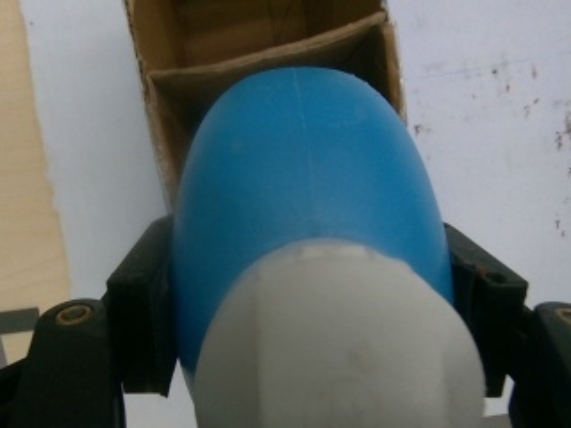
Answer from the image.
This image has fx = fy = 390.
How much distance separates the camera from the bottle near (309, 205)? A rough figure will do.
7 cm
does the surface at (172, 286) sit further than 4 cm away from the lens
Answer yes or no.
Yes
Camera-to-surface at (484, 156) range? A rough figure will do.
33 cm
